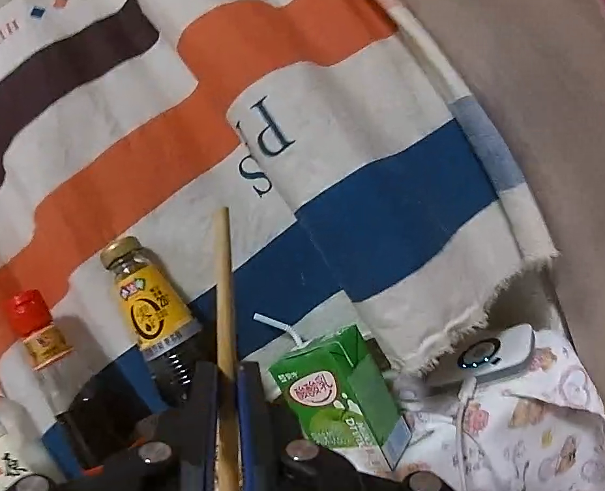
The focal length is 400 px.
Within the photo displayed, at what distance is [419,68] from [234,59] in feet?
0.435

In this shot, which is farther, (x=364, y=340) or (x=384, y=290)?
(x=364, y=340)

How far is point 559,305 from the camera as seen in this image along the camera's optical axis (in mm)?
274

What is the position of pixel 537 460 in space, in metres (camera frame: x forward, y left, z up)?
(0.263, -0.213, -0.175)

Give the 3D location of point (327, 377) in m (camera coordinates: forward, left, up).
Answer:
(0.258, -0.019, -0.088)

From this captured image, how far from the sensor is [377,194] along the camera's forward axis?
219mm

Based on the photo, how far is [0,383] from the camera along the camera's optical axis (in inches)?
10.60

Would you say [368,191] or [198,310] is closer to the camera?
[368,191]

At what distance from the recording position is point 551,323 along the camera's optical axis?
0.289 m

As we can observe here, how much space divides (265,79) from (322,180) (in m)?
0.068

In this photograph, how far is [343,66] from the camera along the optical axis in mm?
256

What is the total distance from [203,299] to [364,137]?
17.3 cm

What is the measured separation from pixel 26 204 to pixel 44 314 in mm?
96

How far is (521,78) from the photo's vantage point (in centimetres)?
19.9

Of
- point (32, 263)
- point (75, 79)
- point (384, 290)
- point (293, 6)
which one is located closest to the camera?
point (384, 290)

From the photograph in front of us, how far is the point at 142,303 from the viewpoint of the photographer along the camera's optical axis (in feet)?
0.847

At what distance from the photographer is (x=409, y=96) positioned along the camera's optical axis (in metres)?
0.261
